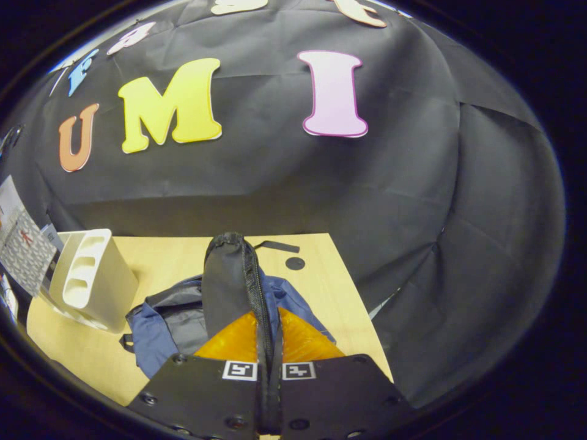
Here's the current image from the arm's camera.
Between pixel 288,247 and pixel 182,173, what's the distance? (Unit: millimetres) About 424 millimetres
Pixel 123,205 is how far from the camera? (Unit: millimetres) About 546 millimetres
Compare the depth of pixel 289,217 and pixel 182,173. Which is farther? Pixel 289,217
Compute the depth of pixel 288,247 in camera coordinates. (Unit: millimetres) About 636 millimetres
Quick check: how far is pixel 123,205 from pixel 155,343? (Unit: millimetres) About 579 millimetres
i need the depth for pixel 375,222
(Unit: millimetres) About 636 millimetres
